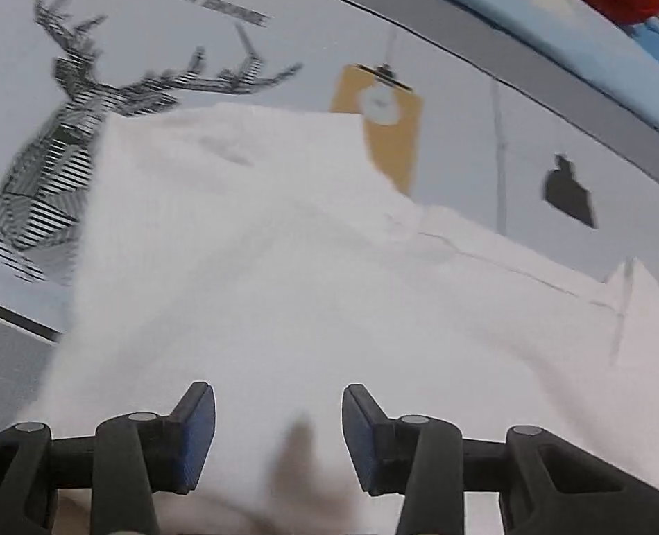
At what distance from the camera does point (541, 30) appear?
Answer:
I'd say 46.1 cm.
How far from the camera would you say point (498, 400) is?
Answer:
Close to 25.5 cm.
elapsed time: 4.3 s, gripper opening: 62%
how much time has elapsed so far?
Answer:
4.3 seconds have elapsed.
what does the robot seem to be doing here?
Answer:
it looks like it's handling or folding a white garment.
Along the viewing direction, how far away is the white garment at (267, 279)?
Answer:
Roughly 24.1 cm from the viewpoint.
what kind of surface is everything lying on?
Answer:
a pale grey surface with printed pictures
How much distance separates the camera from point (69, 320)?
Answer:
Its depth is about 19.7 cm.
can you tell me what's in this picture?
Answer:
a white piece of clothing is spread out on a pale printed surface with a striped deer design, and two dark gripper jaws show at the bottom.
